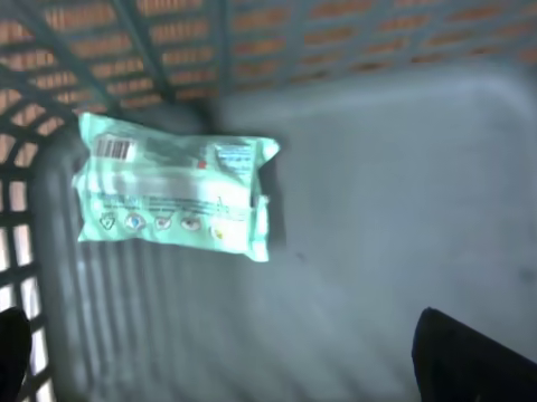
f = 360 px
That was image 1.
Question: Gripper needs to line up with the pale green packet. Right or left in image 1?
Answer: left

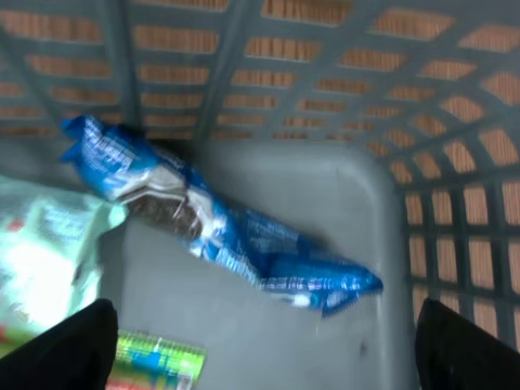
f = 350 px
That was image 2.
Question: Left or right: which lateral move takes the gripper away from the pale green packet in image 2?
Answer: right

